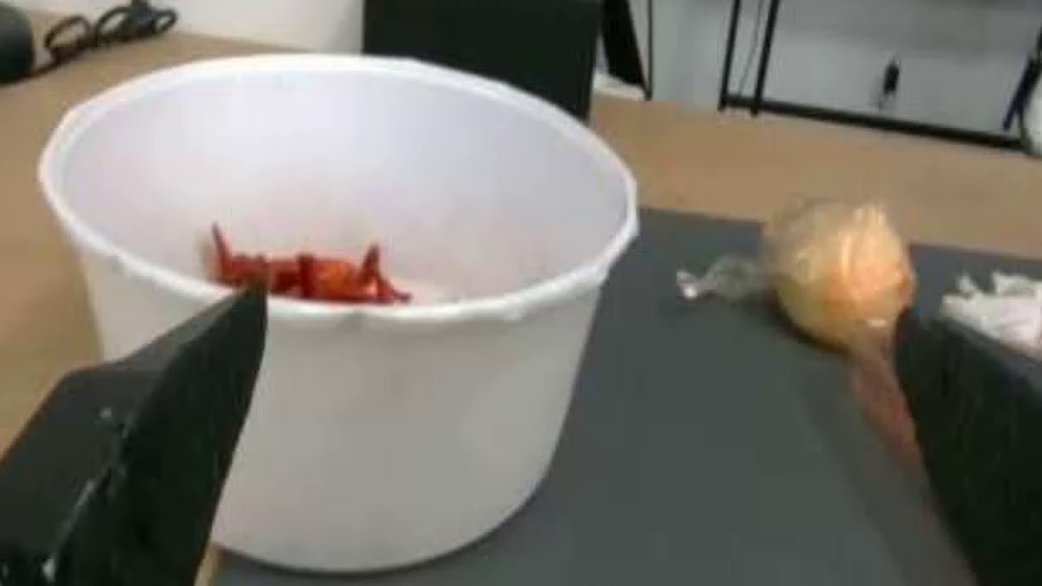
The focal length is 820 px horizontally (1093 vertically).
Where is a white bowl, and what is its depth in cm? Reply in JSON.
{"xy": [399, 433], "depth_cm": 27.4}
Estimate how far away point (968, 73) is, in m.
3.197
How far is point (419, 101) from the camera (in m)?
0.434
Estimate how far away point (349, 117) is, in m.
0.436
